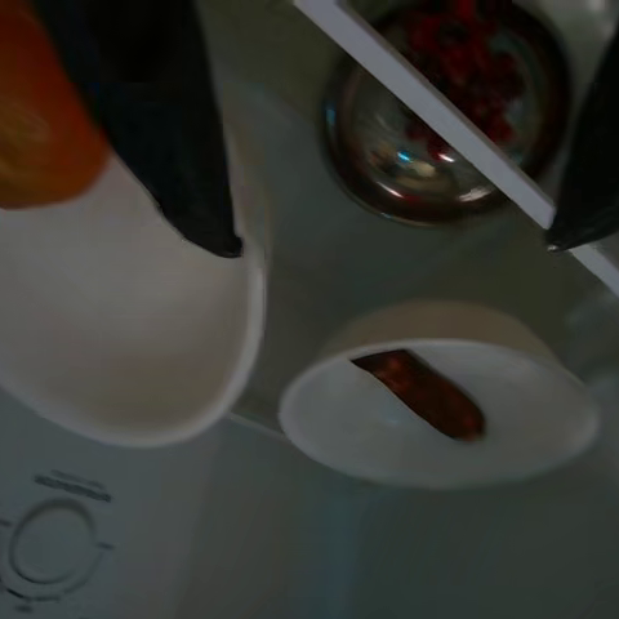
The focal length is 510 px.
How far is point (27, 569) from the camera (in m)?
0.281
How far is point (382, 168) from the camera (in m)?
0.389
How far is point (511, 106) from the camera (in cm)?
37.0
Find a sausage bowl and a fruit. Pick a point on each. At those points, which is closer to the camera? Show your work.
Sausage bowl: at (437, 410), depth ≈ 28.5 cm
Fruit: at (5, 108), depth ≈ 13.6 cm
Comparison: 13.6 < 28.5
Closer: fruit
